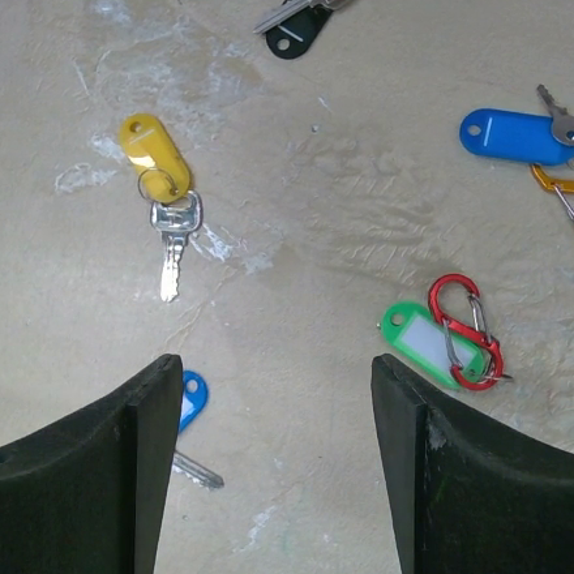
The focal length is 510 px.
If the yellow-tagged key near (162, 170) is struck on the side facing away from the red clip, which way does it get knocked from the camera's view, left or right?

right

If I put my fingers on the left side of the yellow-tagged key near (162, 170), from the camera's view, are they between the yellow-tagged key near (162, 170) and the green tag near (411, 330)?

no

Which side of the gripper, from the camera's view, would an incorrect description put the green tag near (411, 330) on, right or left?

left

